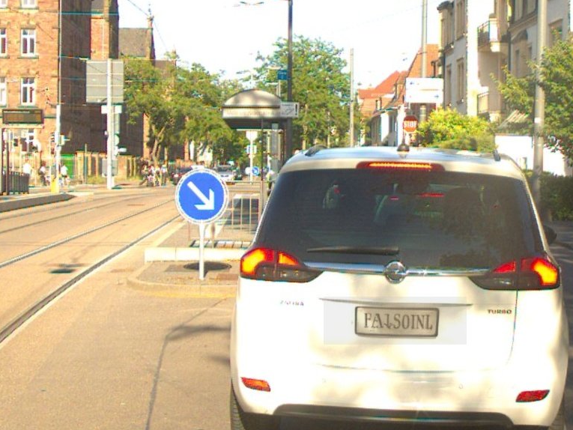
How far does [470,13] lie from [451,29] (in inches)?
286

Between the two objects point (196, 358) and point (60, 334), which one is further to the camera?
point (60, 334)

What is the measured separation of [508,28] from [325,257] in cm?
5838

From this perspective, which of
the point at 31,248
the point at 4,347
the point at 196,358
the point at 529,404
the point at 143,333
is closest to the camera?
the point at 529,404

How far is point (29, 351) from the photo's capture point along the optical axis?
10.2 meters

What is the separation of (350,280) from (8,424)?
2613 mm

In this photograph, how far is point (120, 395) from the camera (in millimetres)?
8218

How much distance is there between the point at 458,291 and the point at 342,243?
608 mm

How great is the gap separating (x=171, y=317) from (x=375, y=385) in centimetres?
672

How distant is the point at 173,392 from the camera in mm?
8445

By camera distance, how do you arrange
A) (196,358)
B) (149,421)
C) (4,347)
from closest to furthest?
(149,421) → (196,358) → (4,347)

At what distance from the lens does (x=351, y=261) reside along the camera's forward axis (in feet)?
19.5

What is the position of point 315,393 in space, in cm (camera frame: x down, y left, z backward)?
(83, -14, -593)

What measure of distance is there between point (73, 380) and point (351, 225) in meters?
3.63

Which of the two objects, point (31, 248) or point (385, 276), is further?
point (31, 248)

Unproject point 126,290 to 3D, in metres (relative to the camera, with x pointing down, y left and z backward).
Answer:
(0.87, 1.96, -15.00)

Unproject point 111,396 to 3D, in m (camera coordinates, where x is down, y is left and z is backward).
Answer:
(1.15, 1.17, -8.20)

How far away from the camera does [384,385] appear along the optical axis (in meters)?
5.88

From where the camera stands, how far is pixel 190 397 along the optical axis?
8161 millimetres

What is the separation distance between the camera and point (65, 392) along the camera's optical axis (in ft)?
27.3

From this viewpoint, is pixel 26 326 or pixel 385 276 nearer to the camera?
pixel 385 276

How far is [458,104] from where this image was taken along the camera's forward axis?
69.6m

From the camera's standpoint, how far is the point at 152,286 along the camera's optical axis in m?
14.7
